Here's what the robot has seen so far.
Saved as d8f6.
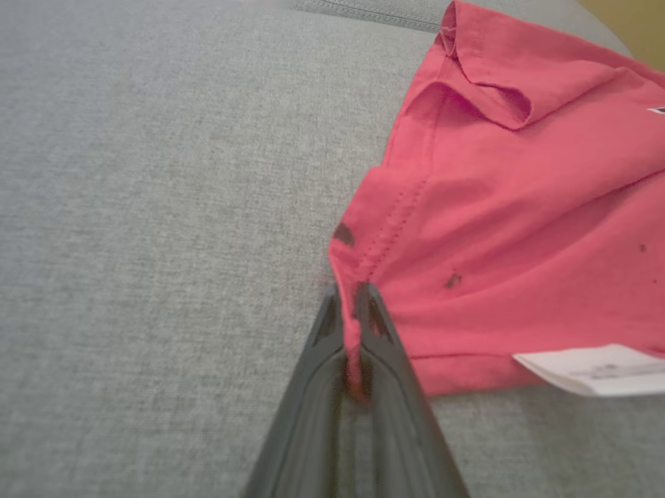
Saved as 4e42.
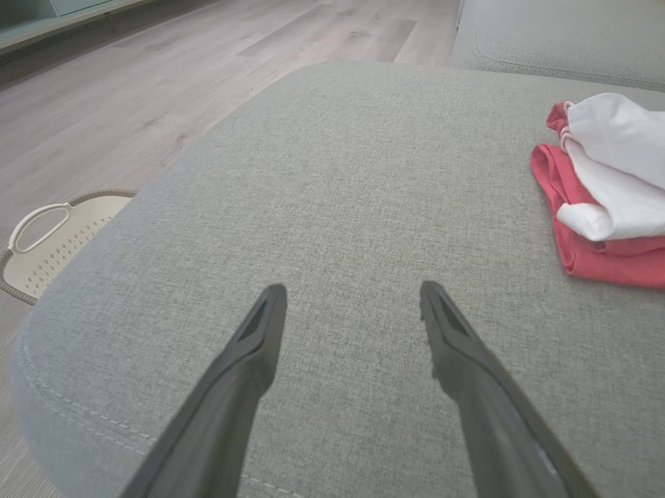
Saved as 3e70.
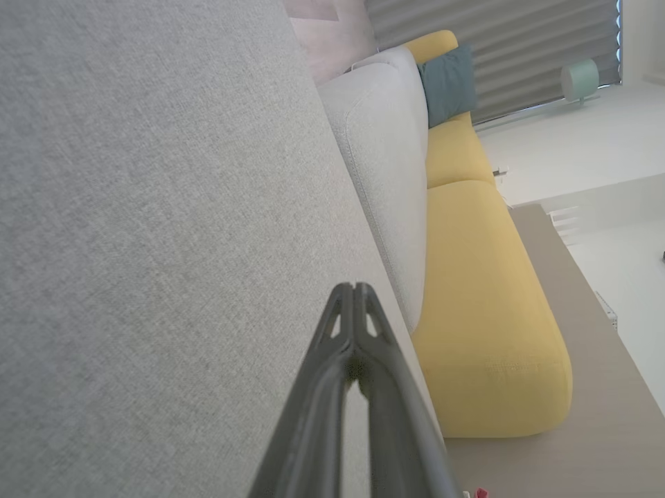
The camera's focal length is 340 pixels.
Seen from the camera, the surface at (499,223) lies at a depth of 48.5 inches.
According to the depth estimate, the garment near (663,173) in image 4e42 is 6.6 inches from the camera.
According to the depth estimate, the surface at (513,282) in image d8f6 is 4.0 inches from the camera.
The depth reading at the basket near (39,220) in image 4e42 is 22.3 inches.
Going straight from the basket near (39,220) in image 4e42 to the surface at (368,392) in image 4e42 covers 26.0 inches.
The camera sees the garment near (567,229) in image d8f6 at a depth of 4.7 inches.
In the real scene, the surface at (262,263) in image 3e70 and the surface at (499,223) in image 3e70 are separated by 48.2 inches, point to point.
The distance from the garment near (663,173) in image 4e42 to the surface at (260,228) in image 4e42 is 9.0 inches.
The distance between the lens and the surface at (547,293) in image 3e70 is 48.6 inches.
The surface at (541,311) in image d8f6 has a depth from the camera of 3.9 inches.
